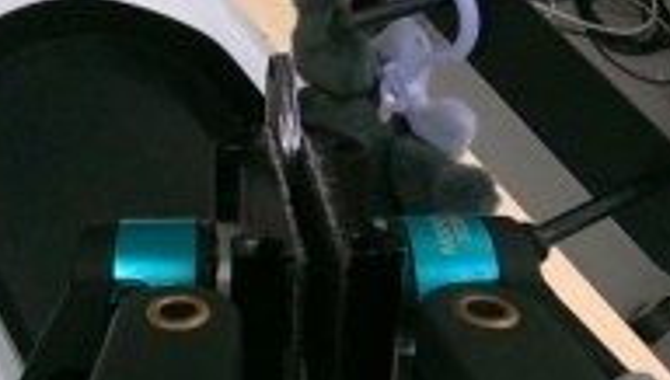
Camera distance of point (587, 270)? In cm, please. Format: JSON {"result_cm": 129.0}
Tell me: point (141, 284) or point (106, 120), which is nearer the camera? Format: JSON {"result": "point (141, 284)"}
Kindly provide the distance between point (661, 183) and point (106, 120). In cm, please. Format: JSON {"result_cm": 26.7}
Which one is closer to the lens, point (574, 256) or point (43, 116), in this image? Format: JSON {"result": "point (43, 116)"}
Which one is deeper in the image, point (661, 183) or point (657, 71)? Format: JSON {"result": "point (657, 71)"}
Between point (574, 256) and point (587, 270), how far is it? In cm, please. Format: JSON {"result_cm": 2.9}
